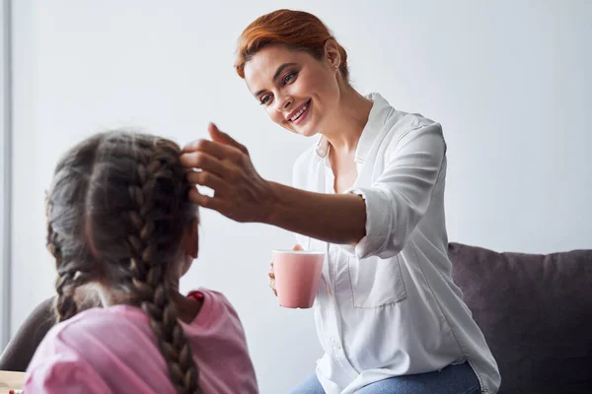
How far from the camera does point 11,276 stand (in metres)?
2.63

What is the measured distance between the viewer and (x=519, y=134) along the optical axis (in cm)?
186

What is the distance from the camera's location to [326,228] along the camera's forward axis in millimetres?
858

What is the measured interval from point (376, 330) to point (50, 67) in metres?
2.00

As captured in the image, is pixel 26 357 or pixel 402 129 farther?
pixel 26 357

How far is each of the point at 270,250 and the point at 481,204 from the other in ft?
2.52

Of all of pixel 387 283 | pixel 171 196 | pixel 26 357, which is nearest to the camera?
pixel 171 196

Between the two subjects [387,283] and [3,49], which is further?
[3,49]

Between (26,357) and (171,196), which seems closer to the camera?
(171,196)

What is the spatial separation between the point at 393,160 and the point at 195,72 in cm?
142

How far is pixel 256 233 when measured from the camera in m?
2.22

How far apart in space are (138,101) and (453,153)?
1271 millimetres

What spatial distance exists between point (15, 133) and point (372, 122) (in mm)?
1910

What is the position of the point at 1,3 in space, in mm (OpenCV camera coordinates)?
(-1255, -826, 2549)

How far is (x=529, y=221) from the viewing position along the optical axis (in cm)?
186

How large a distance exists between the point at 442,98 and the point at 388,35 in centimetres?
29

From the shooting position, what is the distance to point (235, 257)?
226cm

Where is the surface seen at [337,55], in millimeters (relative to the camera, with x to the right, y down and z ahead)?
(97, -329, 1390)

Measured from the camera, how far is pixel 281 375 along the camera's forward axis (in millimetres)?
2211

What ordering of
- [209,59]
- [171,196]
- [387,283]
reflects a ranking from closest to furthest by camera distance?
1. [171,196]
2. [387,283]
3. [209,59]

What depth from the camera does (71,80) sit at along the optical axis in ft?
8.30

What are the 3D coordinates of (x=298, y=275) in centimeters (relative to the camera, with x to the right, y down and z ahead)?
(0, 16, 120)

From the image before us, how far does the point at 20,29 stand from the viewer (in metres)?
2.58
